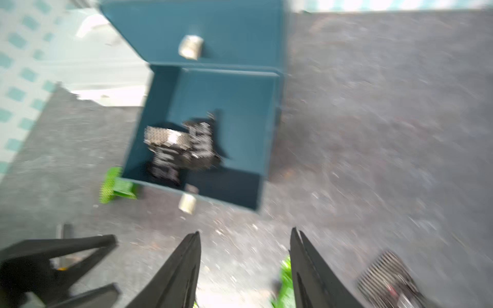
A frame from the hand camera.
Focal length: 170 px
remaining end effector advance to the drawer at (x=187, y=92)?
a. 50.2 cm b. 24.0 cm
b. 24.0 cm
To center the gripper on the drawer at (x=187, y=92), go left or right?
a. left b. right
a. left
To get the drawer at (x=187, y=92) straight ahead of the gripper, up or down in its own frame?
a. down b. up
b. up
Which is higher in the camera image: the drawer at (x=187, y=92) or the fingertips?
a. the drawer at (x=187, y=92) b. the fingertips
a. the drawer at (x=187, y=92)
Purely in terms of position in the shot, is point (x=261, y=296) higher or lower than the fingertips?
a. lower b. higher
a. lower
